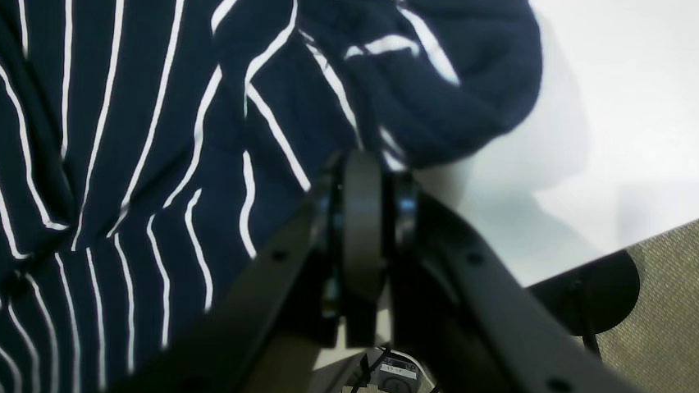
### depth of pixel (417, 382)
Somewhere near 105.5 centimetres.

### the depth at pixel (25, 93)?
I'd estimate 23.7 centimetres.

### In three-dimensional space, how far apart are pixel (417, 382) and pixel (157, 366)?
Somewhere around 110.0 centimetres.

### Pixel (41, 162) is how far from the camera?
Pixel (41, 162) sits about 24.1 centimetres away.

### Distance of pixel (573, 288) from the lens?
86.0 centimetres.

